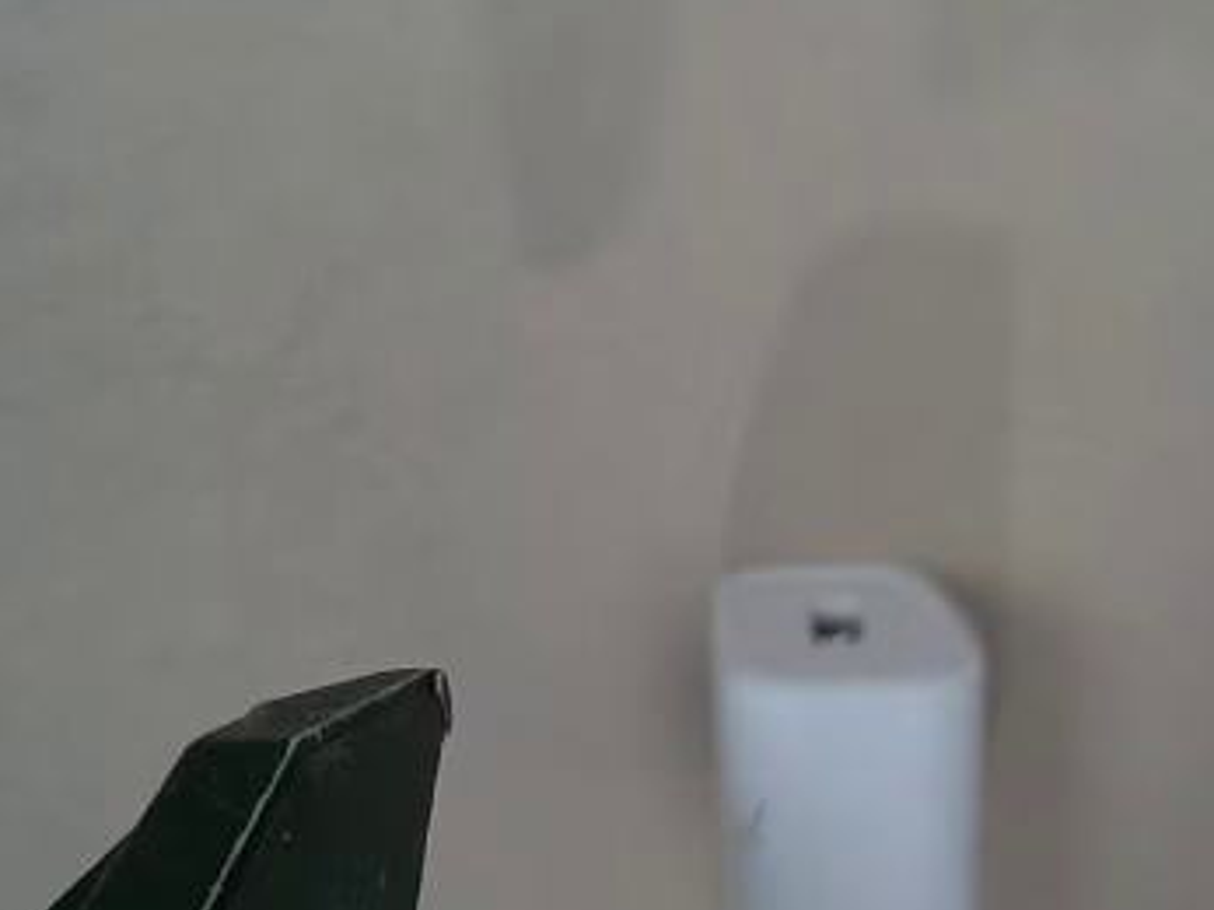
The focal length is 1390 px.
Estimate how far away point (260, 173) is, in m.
0.141
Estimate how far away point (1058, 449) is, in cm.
15.7
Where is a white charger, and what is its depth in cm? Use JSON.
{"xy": [848, 859], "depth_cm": 13.2}
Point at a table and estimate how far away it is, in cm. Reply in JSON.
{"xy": [78, 260], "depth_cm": 14.1}
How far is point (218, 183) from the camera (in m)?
0.140
